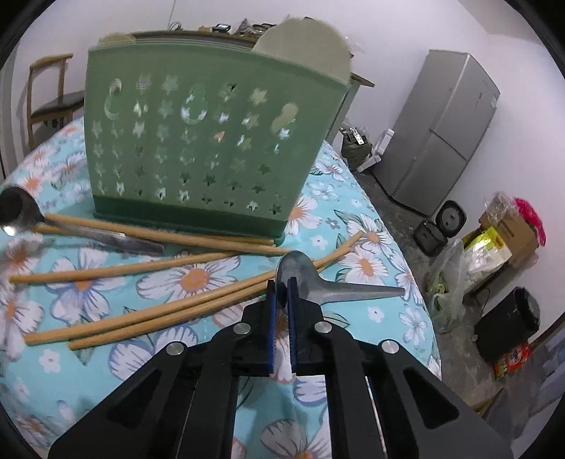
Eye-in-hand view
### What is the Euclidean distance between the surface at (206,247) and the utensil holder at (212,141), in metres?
Best guess: 0.078 metres.

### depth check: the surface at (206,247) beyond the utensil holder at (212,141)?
Yep

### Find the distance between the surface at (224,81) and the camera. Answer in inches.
Somewhere near 4.0 inches.

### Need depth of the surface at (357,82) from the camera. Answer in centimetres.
63.5 centimetres.

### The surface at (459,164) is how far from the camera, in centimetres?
Maybe 143.6 centimetres.

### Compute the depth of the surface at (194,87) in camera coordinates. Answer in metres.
Maybe 0.101 metres.

